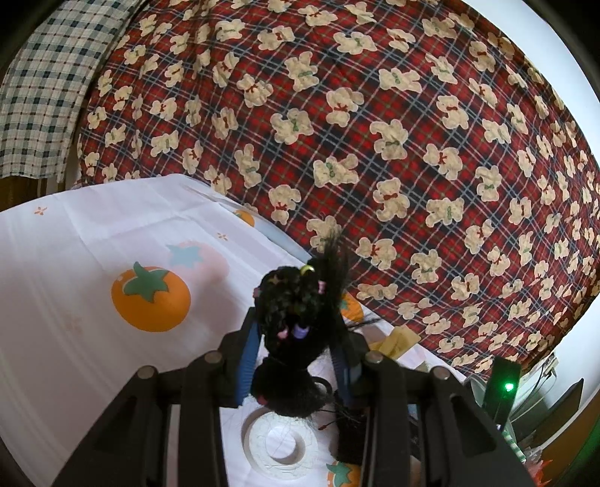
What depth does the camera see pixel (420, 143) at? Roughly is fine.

Depth: 30 cm.

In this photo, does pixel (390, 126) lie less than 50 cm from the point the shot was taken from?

Yes

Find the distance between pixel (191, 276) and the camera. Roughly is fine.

It's roughly 24 cm from the lens.

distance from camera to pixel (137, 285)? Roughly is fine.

Roughly 18 cm from the viewpoint.

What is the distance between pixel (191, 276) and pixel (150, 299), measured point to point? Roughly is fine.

That's roughly 6 cm.

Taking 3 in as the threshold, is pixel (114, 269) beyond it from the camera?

Yes

